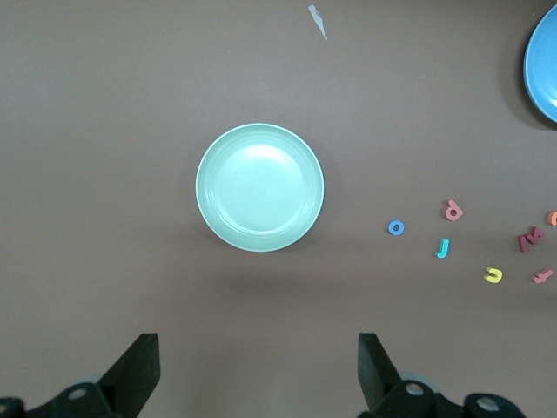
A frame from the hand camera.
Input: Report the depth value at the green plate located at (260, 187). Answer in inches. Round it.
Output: 21 in
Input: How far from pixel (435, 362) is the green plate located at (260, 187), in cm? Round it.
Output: 44 cm
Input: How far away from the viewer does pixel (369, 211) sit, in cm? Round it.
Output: 55 cm
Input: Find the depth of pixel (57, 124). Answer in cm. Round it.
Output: 52 cm
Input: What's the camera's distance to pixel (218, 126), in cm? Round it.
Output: 53 cm
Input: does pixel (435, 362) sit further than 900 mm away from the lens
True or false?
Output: false
